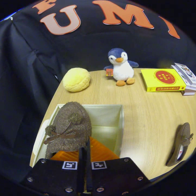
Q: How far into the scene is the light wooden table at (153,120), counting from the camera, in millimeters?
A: 318 mm
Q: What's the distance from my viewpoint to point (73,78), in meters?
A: 0.439 m
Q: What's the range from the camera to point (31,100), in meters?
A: 0.661 m
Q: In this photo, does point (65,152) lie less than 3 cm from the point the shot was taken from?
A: no
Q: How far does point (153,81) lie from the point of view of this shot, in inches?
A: 15.6 in
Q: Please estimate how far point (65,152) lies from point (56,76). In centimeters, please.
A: 89.6 cm
